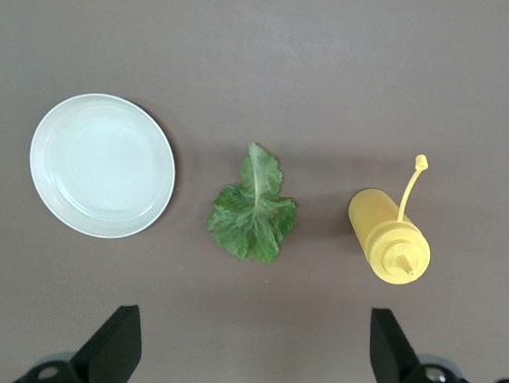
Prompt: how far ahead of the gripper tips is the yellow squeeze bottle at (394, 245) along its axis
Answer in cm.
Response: 21.8 cm.

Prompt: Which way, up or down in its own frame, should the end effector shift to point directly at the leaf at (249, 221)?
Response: Down.

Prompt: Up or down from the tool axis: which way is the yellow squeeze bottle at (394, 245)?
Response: Down.

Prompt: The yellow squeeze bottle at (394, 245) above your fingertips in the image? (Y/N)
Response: Y.

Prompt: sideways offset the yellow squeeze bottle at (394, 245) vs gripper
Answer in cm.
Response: Right 12.1 cm.

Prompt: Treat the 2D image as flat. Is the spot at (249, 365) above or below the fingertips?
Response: Below.

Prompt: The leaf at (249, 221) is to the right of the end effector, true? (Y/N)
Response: N.

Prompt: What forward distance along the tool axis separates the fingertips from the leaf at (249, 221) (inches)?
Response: 14.9 in.

